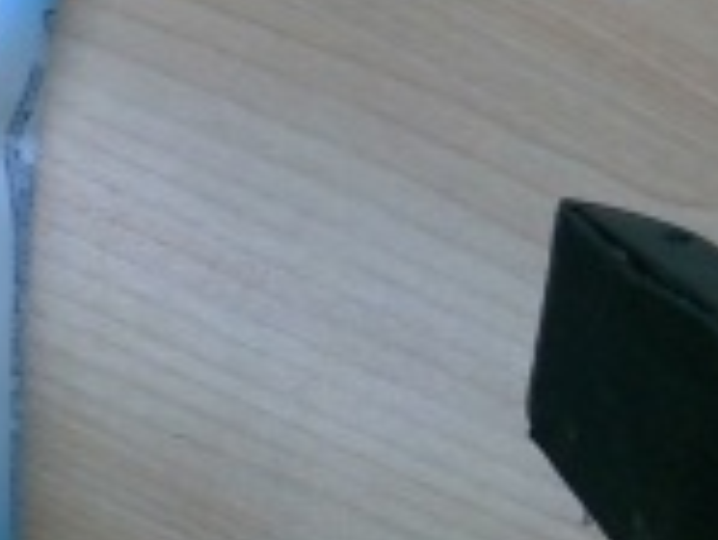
camera-to-spot at (89, 219) distance	18.4 cm
distance from camera to the spot at (36, 267)	17.9 cm
nearer of the spot at (672, 267) and the spot at (185, 233)	the spot at (672, 267)
